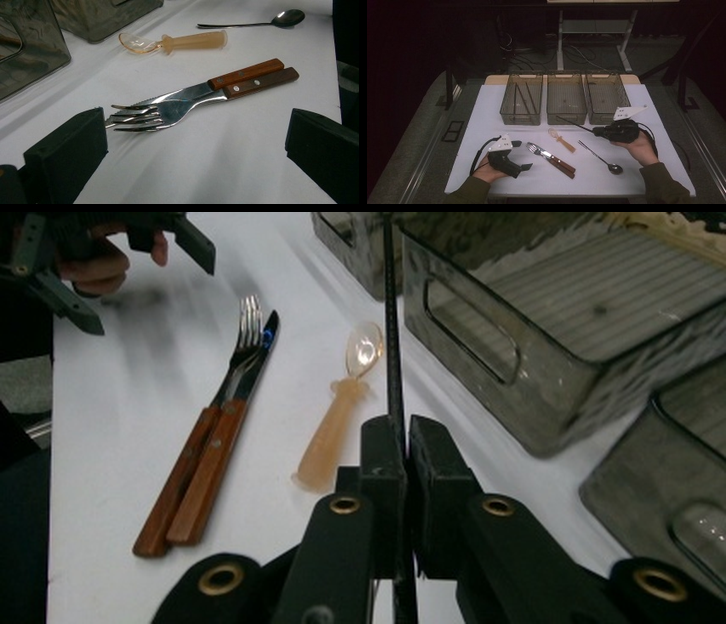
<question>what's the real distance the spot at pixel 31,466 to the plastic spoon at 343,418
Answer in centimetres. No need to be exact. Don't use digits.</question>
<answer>twenty-nine centimetres</answer>
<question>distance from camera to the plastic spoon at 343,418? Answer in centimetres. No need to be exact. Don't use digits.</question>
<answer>twenty-three centimetres</answer>
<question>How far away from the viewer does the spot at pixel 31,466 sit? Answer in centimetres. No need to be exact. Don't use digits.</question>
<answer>thirty-two centimetres</answer>
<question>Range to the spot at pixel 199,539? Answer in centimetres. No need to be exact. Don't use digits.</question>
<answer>twenty centimetres</answer>
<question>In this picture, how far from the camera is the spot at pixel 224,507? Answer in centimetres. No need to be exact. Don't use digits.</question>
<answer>twenty-one centimetres</answer>
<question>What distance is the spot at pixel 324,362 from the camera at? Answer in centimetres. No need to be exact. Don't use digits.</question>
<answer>twenty-eight centimetres</answer>
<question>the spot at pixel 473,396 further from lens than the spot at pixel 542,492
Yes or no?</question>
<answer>yes</answer>
